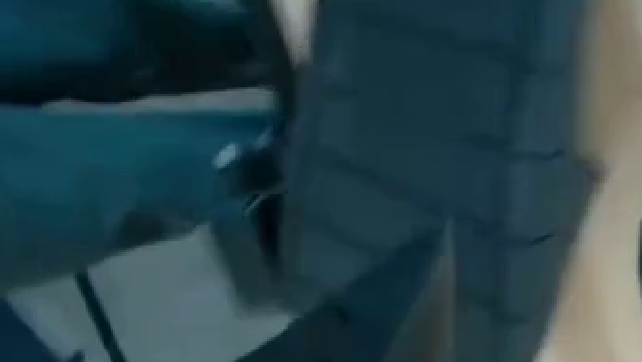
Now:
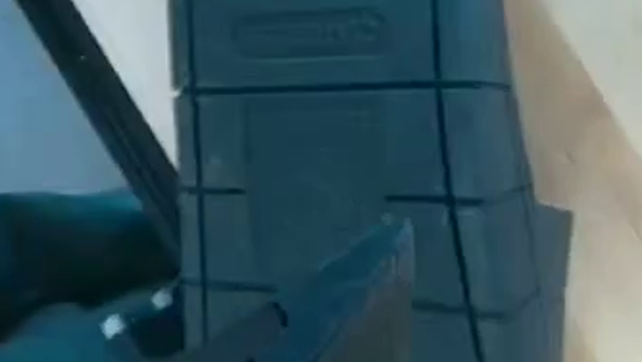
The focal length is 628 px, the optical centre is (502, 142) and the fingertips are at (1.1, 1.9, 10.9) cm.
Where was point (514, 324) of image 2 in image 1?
[536, 250]
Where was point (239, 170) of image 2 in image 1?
[351, 75]
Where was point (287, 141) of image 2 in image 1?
[393, 57]
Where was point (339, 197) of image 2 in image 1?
[422, 121]
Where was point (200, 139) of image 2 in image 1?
[327, 46]
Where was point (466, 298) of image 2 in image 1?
[501, 221]
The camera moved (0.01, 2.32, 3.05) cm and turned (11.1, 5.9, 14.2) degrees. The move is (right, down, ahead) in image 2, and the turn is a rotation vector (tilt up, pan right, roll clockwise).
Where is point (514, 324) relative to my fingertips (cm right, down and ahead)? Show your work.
Same point in image 1: (536, 250)
Lens distortion: small
Corrected for the turn = (536, 250) rotated by (-11.1, -5.9, -14.2) degrees = (514, 375)
Disparity in y = 375 - 324 = 51 px
Pixels from centre = 375 - 142 = 233 px
Depth = (focal length * move down - pixels from centre * move ahead) / disparity = (628 * 2.32 - 233 * 3.05) / 51 = (1456.96 - 710.65) / 51 = 746.31 / 51 = 14.6 cm
Right of the camera = (x - centre x) * depth / focal length = (514 - 502) * 14.6 / 628 = 0.3 cm
Down from the camera = (y - centre y) * depth / focal length = (324 - 142) * 14.6 / 628 = 4.2 cm
From the fingertips = (right, down, depth) - fingertips = (0.3, 4.2, 14.6) - (1.1, 1.9, 10.9) = (-0.8, 2.3, 3.7) cm
If I closed now, would that point be between the fingertips? no
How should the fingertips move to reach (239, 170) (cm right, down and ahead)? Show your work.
Same point in image 1: (351, 75)
Lens distortion: small
Corrected for the turn = (351, 75) rotated by (-11.1, -5.9, -14.2) degrees = (283, 245)
Disparity in y = 245 - 170 = 75 px
Pixels from centre = 245 - 142 = 103 px
Depth = (focal length * move down - pixels from centre * move ahead) / disparity = (628 * 2.32 - 103 * 3.05) / 75 = (1456.96 - 314.15) / 75 = 1142.81 / 75 = 15.2 cm
Right of the camera = (x - centre x) * depth / focal length = (239 - 502) * 15.2 / 628 = -6.4 cm
Down from the camera = (y - centre y) * depth / focal length = (170 - 142) * 15.2 / 628 = 0.7 cm
From the fingertips = (right, down, depth) - fingertips = (-6.4, 0.7, 15.2) - (1.1, 1.9, 10.9) = (-7.5, -1.2, 4.3) cm
If I closed now, would that point be between the fingertips? no
